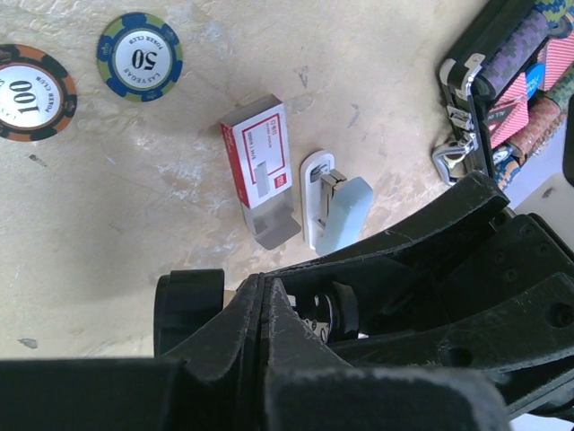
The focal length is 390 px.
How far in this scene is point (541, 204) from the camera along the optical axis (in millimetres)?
163

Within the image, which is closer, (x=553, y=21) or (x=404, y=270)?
(x=404, y=270)

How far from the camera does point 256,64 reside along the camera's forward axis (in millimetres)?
221

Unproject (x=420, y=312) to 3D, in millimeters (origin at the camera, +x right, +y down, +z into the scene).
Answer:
(61, 45, 176)

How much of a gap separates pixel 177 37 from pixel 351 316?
149mm

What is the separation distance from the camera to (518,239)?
0.15 meters

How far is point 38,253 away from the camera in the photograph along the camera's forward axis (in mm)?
203

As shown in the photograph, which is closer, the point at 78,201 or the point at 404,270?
the point at 404,270

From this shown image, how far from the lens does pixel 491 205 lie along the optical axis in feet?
0.52

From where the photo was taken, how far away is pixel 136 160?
20.8cm

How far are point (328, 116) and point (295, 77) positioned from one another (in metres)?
0.05

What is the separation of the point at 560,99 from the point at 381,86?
31.1 centimetres

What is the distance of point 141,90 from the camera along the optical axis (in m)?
0.18

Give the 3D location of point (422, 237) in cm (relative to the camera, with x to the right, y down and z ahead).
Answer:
(5.8, 0.9, 16.5)

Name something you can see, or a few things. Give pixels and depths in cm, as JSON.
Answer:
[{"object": "orange-and-black chip", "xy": [19, 92], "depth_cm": 15.5}, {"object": "red-and-white box", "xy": [261, 162], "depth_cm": 24.7}, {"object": "blue-and-green chip", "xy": [139, 56], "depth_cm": 17.6}, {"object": "mottled sandy-beige table", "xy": [79, 233], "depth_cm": 21.1}]

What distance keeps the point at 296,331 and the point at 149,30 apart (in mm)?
152

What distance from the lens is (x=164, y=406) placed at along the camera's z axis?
3.3cm

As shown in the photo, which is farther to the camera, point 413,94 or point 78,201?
point 413,94
